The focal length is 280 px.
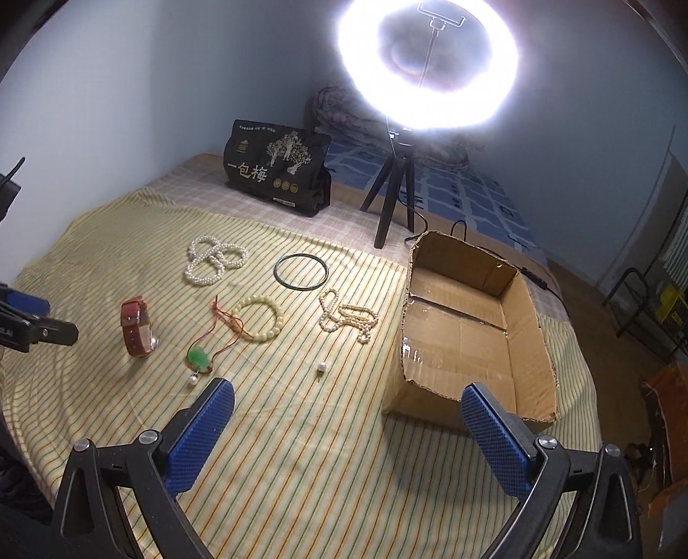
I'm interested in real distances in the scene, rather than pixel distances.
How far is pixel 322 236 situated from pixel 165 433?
15.37 inches

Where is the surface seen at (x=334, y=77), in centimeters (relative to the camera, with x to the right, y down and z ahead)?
(-4.9, -101.1, 109.9)

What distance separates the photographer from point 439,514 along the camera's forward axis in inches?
6.09

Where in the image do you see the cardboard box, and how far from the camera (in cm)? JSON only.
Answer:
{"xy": [528, 329], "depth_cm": 28.7}

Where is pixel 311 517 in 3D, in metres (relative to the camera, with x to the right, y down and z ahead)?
(-0.025, 0.175, 0.146)

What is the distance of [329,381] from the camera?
0.796 ft

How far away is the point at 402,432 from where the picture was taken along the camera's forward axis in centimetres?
21.4

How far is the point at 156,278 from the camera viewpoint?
0.970 ft

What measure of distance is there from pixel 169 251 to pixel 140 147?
345mm

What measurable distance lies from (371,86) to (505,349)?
42.6 centimetres

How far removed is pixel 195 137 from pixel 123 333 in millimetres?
631

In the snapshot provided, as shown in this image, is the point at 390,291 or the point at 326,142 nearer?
the point at 390,291

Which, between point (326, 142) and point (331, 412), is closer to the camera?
point (331, 412)

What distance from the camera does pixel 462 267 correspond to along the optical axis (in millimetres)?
391

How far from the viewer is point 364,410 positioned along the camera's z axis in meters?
0.23

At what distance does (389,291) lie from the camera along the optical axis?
0.36 metres

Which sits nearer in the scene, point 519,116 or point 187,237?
point 187,237

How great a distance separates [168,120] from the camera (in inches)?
18.74
